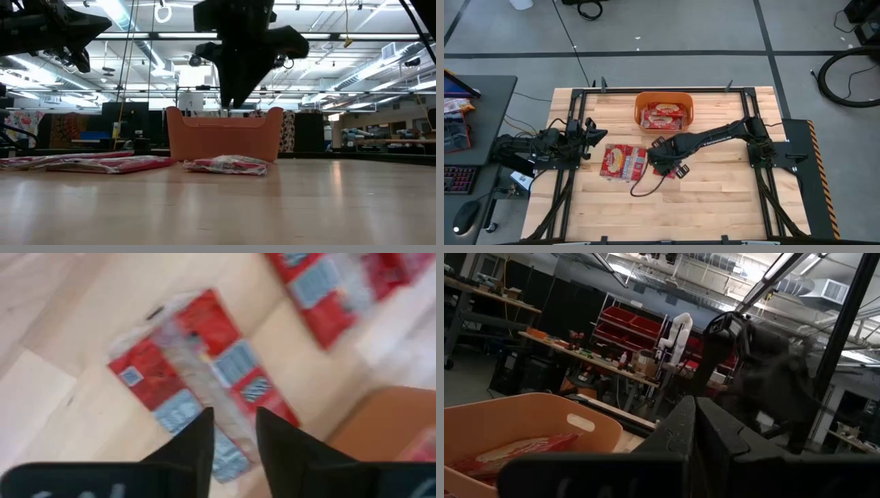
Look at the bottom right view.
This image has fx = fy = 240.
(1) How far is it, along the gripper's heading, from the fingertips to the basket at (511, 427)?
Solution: approximately 25.1 cm
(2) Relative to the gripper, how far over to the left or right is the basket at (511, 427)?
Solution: left 29.4 cm
